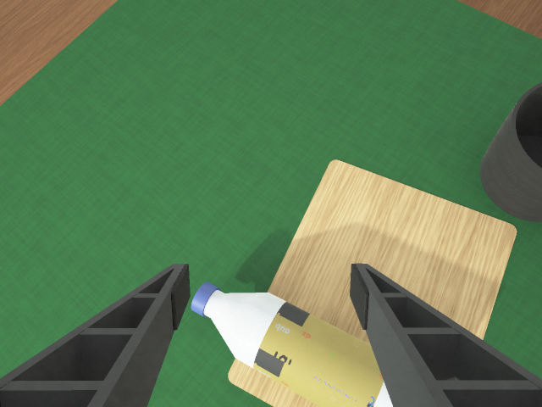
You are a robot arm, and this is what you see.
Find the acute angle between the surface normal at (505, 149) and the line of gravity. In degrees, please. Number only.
89

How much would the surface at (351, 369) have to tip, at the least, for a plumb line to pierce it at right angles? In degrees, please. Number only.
11

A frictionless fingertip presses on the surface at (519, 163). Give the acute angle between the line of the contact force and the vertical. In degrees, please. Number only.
90

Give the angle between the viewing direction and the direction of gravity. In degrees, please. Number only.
22

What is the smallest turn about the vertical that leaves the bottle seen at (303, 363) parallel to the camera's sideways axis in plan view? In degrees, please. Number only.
28

